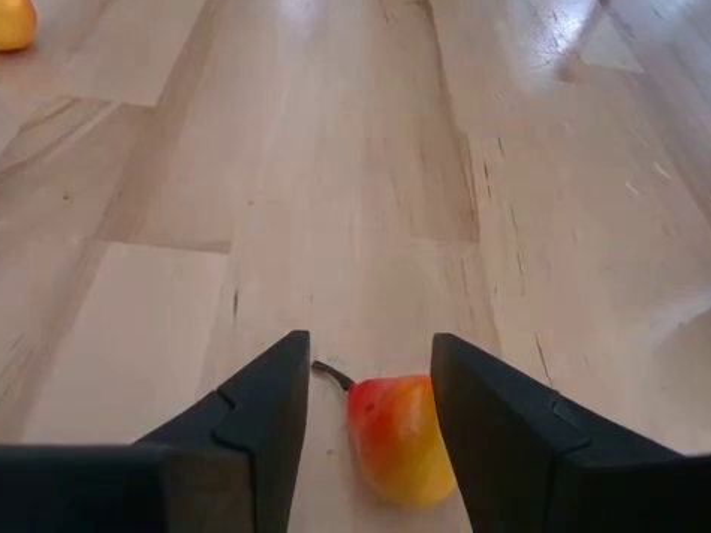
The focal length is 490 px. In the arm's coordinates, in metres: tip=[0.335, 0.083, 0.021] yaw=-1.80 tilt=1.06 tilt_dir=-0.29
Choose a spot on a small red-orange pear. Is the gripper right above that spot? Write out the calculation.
Small red-orange pear: at (400, 434)
Spot straight below the gripper: (366, 389)
Offset right in the picture ≈ 0.006 m
Offset up in the picture ≈ -0.014 m
Picture right, in the arm's axes = (cos(yaw), sin(yaw)) = (cos(-1.80), sin(-1.80)) = (-0.227, -0.974)
Picture up, in the arm's axes = (-sin(yaw), cos(yaw)) = (0.974, -0.227)
Move = offset right × picture right + offset up × picture up = 0.006 × (-0.227, -0.974) + (-0.014) × (0.974, -0.227) = (-0.015, -0.003) m
Goal = tip + move = (0.335, 0.083) + (-0.015, -0.003) = (0.320, 0.080) m
Length of the move = √((-0.015)² + (-0.003)²) = 0.015 m
Lined up (within 0.02 m)? 0.015 < 0.02, so yes
